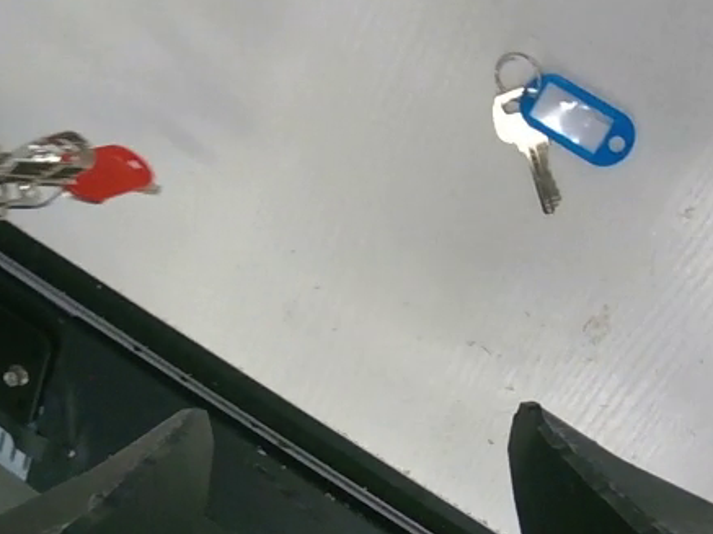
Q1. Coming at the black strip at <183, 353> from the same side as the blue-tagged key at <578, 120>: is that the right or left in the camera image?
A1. right

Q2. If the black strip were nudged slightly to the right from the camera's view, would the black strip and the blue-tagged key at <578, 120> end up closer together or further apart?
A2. closer together

